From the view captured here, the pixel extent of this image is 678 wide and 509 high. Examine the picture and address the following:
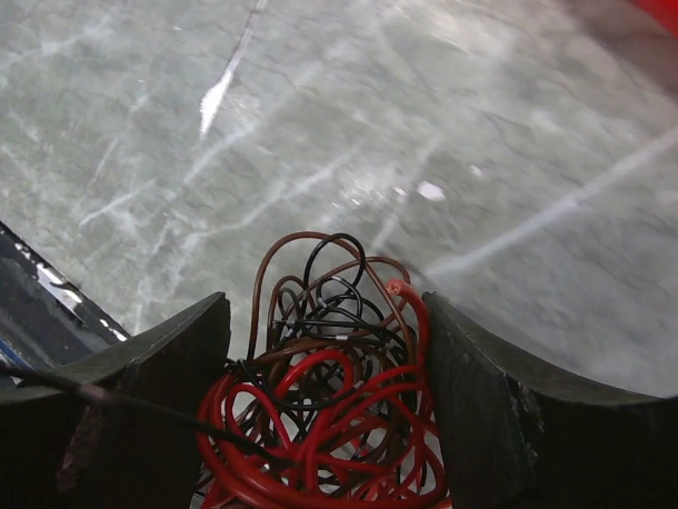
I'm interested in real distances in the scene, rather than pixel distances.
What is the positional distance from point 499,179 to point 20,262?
229mm

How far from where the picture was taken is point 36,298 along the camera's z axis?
0.726ft

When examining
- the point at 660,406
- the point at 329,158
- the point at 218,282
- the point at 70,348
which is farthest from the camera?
the point at 70,348

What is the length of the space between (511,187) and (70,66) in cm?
18.3

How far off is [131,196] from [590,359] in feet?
0.604

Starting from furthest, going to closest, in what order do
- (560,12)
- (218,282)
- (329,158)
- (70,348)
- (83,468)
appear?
(70,348)
(218,282)
(329,158)
(560,12)
(83,468)

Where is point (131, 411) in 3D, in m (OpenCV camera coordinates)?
(-0.038, 0.029, 0.080)

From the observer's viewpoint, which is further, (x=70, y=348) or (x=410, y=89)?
(x=70, y=348)

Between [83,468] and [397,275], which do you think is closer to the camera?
[83,468]

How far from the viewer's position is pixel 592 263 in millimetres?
130

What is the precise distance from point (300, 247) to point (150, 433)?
0.288ft

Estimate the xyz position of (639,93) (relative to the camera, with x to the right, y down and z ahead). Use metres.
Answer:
(0.082, -0.044, 0.116)

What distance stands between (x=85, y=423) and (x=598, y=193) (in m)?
0.135

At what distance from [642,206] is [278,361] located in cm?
11.5

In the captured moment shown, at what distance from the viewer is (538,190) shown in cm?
13.1

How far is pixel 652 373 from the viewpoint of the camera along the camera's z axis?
131 millimetres

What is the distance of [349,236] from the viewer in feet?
0.506

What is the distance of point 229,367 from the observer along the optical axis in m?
0.135

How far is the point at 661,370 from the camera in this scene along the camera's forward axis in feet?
0.426

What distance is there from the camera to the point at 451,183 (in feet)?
0.455

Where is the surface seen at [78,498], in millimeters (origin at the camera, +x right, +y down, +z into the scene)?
(-41, 38, 69)

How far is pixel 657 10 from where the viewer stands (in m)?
0.090

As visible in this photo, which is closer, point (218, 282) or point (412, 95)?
point (412, 95)
